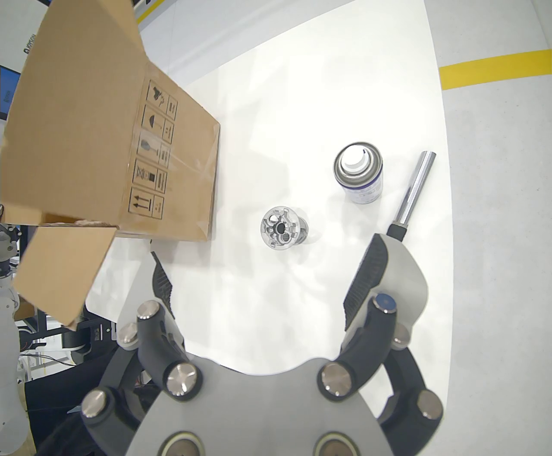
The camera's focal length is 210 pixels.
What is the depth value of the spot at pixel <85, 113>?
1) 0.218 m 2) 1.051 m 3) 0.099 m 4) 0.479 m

1

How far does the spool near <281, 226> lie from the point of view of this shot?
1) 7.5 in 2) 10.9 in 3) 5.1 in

2

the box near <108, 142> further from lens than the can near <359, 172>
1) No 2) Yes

2

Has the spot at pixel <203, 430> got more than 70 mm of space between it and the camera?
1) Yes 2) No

2

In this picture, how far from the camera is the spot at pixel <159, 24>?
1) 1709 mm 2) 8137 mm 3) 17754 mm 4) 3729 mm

1

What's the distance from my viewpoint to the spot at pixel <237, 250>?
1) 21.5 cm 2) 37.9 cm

2

